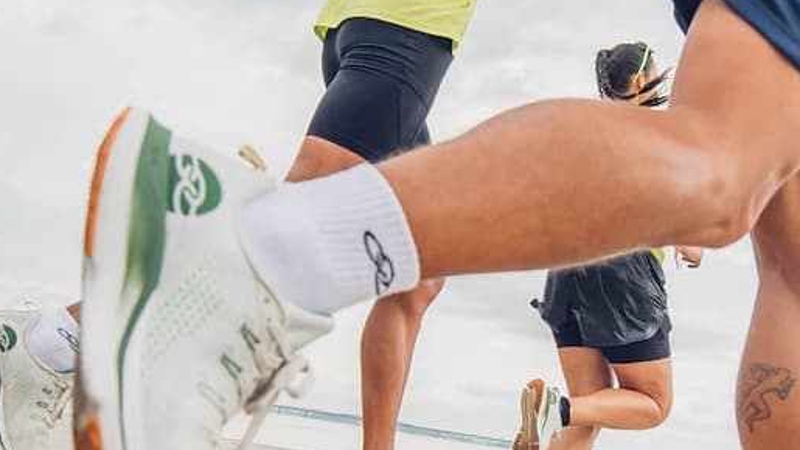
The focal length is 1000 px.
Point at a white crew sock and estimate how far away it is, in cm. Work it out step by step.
Location: (331, 241)
Edges: (241, 235), (415, 245)
Size in the image = √((415 - 241)² + (245 - 235)²) = 174 px
Real size ≈ 10.7 cm
Distance = focal length · real size / size in the image = 1000 · 10.7 / 174 = 61.5 cm
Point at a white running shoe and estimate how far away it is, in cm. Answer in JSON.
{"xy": [171, 343], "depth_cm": 60.3}
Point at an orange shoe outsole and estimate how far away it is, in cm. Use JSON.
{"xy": [92, 435], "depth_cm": 56.0}
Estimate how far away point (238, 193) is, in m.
0.620
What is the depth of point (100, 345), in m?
0.573
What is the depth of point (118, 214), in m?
0.587
